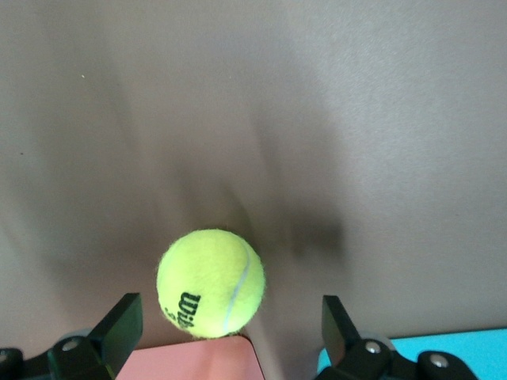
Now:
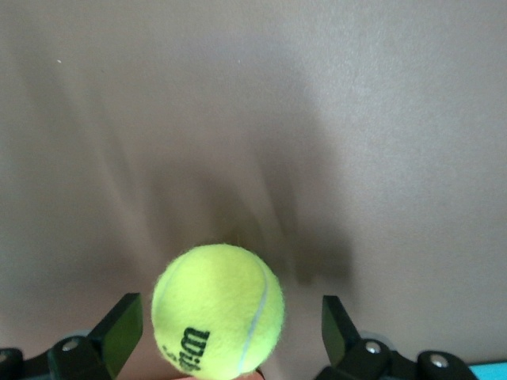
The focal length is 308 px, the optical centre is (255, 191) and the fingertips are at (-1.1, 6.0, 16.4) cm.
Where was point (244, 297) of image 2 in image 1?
[228, 270]
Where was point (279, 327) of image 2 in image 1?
[259, 296]
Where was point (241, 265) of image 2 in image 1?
[227, 246]
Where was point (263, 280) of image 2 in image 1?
[246, 258]
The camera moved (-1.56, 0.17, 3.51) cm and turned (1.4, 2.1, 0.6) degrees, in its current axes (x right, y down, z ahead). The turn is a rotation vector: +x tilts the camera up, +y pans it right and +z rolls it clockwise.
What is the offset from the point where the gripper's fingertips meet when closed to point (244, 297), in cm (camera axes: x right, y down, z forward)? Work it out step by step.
Same point in image 1: (228, 270)
Lens distortion: small
Corrected for the turn = (228, 270) rotated by (-1.4, -2.1, -0.6) degrees = (217, 279)
Parallax in x = 217 - 244 = -27 px
Pixels from centre = 217 - 255 = -38 px
Depth = (focal length * move right - pixels from centre * move ahead) / parallax = (308 * (-1.56) - (-38) * 3.51) / (-27) = (-480.48 - (-133.38)) / (-27) = -347.1 / (-27) = 12.9 cm
Right of the camera = (x - centre x) * depth / focal length = (244 - 255) * 12.9 / 308 = -0.5 cm
Down from the camera = (y - centre y) * depth / focal length = (297 - 191) * 12.9 / 308 = 4.4 cm
Offset = (right, down, depth) - fingertips = (-0.5, 4.4, 12.9) - (-1.1, 6.0, 16.4) = (0.6, -1.6, -3.5) cm
Between the fingers? no
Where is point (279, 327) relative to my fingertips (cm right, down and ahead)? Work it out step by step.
Same point in image 1: (259, 296)
Lens distortion: small
Corrected for the turn = (259, 296) rotated by (-1.4, -2.1, -0.6) degrees = (249, 304)
Parallax in x = 249 - 279 = -30 px
Pixels from centre = 249 - 255 = -6 px
Depth = (focal length * move right - pixels from centre * move ahead) / parallax = (308 * (-1.56) - (-6) * 3.51) / (-30) = (-480.48 - (-21.06)) / (-30) = -459.42 / (-30) = 15.3 cm
Right of the camera = (x - centre x) * depth / focal length = (279 - 255) * 15.3 / 308 = 1.2 cm
Down from the camera = (y - centre y) * depth / focal length = (327 - 191) * 15.3 / 308 = 6.8 cm
Offset = (right, down, depth) - fingertips = (1.2, 6.8, 15.3) - (-1.1, 6.0, 16.4) = (2.3, 0.8, -1.1) cm
Between the fingers? maybe
